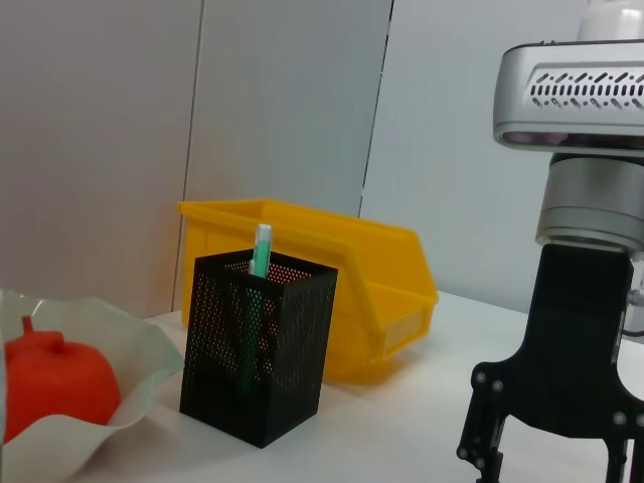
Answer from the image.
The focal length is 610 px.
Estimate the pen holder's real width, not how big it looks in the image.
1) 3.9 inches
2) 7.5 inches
1
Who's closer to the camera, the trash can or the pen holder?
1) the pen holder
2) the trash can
1
